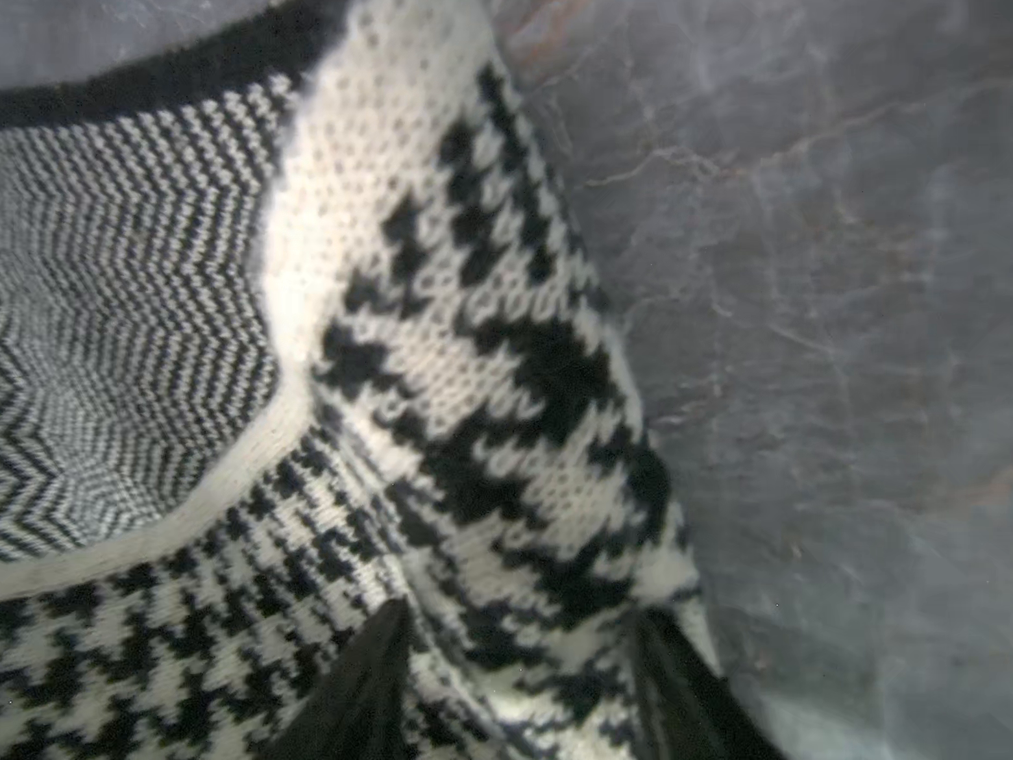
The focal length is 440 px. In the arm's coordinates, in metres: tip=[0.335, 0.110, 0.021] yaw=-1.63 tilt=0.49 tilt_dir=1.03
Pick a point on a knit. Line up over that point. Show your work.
Knit: pixel (183, 242)
Going straight down, the gripper lands at: (551, 572)
Error right in the image ≈ -0.119 m
Error up in the image ≈ 0.075 m
Image right, in the arm's axes = (cos(yaw), sin(yaw)) = (cos(-1.63), sin(-1.63)) = (-0.059, -0.998)
Image up, in the arm's axes = (-sin(yaw), cos(yaw)) = (0.998, -0.059)
Move = error right · image right + error up · image up = -0.119 · (-0.059, -0.998) + 0.075 · (0.998, -0.059) = (0.082, 0.114) m
New position = tip + move = (0.335, 0.110) + (0.082, 0.114) = (0.417, 0.224) m
Distance to move = √(0.082² + 0.114²) = 0.140 m
Lined up before the move (within 0.02 m)? 0.140 ≥ 0.02, so no
